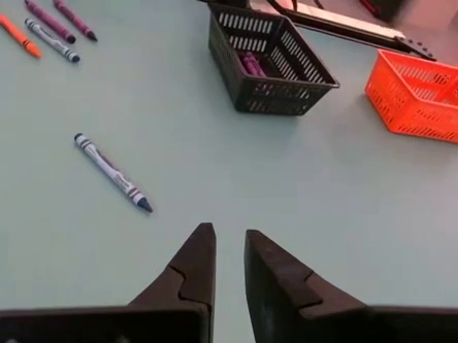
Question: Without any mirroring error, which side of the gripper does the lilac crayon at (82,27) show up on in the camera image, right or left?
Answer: left

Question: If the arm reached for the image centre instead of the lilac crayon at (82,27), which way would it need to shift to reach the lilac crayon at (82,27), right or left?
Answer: left

